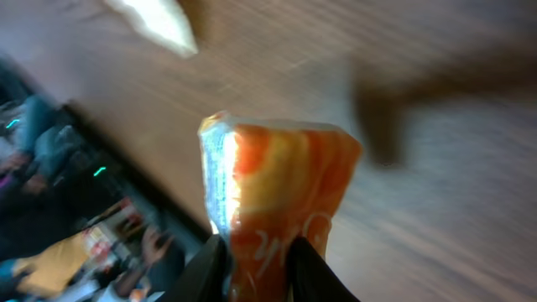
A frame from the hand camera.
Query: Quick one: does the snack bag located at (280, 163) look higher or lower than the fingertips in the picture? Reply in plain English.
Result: The snack bag located at (280, 163) is higher in the picture.
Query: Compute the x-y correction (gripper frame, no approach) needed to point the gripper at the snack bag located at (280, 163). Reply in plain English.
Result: The move is 0.004 m to the right and 0.035 m up.
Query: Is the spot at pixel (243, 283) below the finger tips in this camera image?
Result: Yes.
